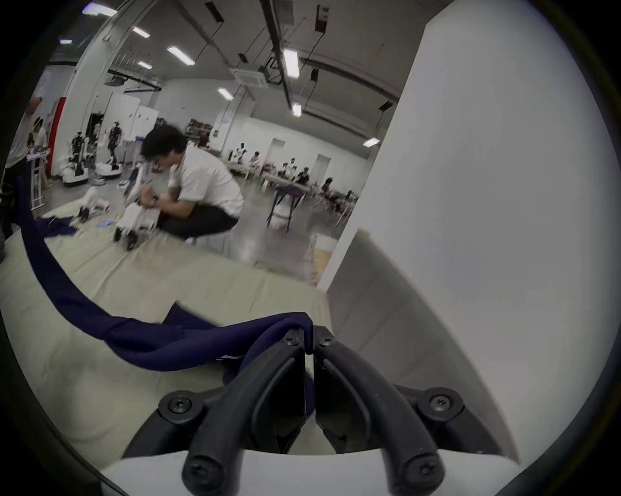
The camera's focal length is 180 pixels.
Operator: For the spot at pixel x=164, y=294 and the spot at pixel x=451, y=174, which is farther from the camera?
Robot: The spot at pixel x=164, y=294 is further away.
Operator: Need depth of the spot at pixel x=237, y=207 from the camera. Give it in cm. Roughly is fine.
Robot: It's 111 cm away.
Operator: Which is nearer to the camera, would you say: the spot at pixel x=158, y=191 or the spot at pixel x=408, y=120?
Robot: The spot at pixel x=408, y=120.
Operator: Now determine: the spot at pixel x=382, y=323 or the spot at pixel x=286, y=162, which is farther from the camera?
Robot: It would be the spot at pixel x=286, y=162.
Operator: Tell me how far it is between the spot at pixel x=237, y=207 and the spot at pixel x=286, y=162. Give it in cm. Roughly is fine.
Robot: Estimated: 687 cm.
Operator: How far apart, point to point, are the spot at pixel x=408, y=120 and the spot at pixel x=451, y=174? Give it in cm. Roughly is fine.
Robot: Approximately 62 cm.
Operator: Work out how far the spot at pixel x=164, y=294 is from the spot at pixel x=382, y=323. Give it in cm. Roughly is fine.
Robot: Estimated: 71 cm.
